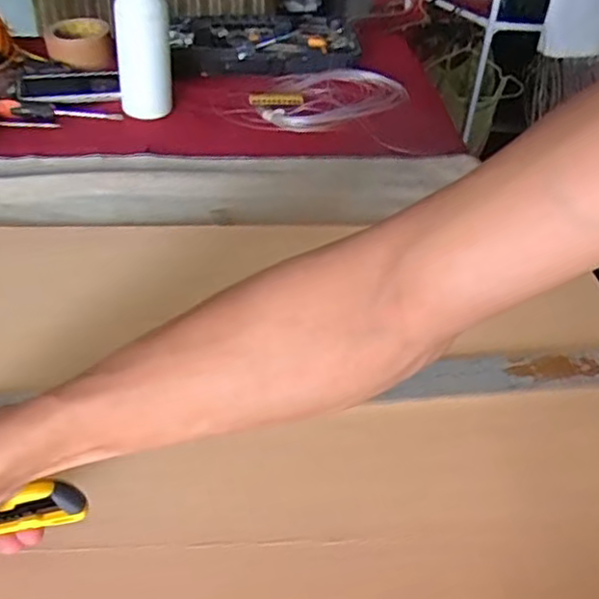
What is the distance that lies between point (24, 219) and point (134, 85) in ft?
0.942

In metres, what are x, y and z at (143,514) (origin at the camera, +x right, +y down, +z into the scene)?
(-0.104, 0.143, 0.423)

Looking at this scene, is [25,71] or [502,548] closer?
[502,548]

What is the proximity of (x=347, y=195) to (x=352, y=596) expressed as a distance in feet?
1.679

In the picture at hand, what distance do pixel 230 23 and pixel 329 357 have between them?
3.104ft

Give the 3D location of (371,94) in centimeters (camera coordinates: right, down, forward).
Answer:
(10.8, -31.1, 101.1)

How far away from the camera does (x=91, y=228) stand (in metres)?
0.675

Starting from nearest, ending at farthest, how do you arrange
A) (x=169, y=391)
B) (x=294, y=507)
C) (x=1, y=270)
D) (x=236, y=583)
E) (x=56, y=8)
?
1. (x=169, y=391)
2. (x=236, y=583)
3. (x=294, y=507)
4. (x=1, y=270)
5. (x=56, y=8)

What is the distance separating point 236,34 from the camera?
1.089 m

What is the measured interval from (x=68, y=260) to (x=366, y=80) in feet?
2.004

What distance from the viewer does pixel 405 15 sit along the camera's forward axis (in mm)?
2079

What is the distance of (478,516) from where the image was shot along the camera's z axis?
445 mm

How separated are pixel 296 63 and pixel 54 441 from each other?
2.871 feet

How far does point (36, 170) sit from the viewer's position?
2.547 ft

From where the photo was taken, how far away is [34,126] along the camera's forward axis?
0.889 meters

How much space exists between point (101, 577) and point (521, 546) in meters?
0.272

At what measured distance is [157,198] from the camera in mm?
751

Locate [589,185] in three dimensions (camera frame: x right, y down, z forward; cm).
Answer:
(10.0, -3.9, 23.2)

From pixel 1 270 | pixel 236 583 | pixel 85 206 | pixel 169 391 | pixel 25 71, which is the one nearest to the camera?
pixel 169 391

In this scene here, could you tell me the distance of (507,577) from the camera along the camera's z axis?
1.351ft

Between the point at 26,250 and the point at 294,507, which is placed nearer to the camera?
the point at 294,507

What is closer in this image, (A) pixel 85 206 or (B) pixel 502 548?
(B) pixel 502 548

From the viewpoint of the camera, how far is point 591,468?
0.485 m
